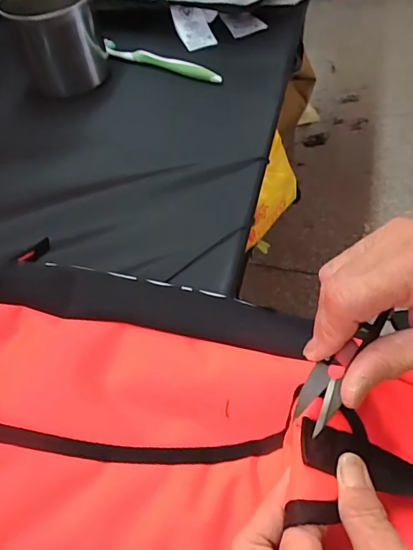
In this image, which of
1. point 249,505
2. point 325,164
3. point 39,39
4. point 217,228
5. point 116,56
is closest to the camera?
point 249,505

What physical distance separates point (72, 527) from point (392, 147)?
1.55 metres

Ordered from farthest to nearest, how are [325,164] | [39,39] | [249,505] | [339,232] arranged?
1. [325,164]
2. [339,232]
3. [39,39]
4. [249,505]

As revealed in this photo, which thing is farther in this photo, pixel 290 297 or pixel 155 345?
pixel 290 297

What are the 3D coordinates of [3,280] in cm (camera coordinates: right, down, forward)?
(-14.5, 0.4, 32.6)

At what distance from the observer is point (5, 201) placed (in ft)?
1.45

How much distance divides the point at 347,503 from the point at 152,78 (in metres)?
0.49

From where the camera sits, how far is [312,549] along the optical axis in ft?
0.67

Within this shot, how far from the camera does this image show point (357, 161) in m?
1.47

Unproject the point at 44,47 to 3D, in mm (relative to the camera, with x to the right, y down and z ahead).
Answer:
(-173, -244, 484)

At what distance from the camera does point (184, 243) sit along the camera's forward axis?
1.273 feet

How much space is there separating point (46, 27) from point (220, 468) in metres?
0.46

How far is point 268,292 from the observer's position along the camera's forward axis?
1208mm

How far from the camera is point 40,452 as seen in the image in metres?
0.27

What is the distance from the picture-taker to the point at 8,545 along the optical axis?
0.788 ft

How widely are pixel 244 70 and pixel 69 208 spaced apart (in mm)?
267

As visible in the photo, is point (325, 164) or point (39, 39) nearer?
point (39, 39)

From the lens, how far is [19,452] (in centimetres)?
26.5

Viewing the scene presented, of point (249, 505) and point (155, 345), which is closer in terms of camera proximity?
point (249, 505)

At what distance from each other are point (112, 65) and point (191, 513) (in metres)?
0.51

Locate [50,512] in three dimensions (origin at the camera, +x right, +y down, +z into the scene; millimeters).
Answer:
(-86, 131, 253)

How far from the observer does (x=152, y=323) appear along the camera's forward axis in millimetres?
324

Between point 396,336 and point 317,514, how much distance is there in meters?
0.09
